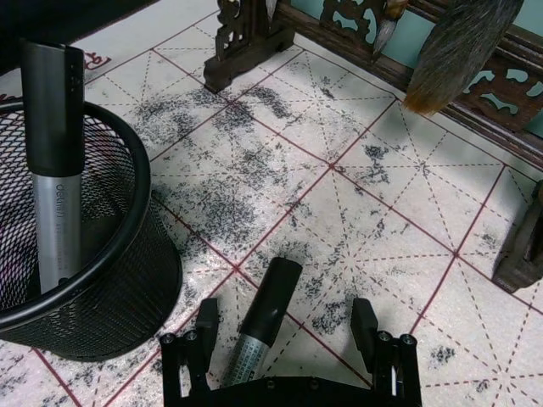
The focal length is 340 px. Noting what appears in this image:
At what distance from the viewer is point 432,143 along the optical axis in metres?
0.258

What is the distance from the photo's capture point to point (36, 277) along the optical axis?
183 mm

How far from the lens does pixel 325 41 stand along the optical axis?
0.742 feet

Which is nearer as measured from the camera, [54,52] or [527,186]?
[54,52]

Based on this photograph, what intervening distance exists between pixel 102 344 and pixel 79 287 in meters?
0.068

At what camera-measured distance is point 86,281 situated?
9.5 cm

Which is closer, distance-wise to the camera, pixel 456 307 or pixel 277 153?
pixel 456 307

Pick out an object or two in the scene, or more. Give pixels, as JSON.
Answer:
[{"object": "water-based marker", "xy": [257, 331]}, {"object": "black mesh pen holder", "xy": [146, 197]}]

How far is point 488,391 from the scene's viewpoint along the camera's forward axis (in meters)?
0.172

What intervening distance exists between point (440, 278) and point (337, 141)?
118 mm

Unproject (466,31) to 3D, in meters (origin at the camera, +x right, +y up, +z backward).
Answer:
(0.086, 0.075, -0.145)

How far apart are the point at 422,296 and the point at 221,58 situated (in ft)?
0.711

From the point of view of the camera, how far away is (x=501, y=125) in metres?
0.189

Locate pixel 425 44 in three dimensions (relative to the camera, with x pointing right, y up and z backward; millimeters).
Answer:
(78, 80, -166)

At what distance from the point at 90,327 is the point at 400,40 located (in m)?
0.308

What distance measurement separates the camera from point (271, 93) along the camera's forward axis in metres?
0.275

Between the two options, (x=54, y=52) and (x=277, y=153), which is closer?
(x=54, y=52)

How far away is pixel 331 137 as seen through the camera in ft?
0.833
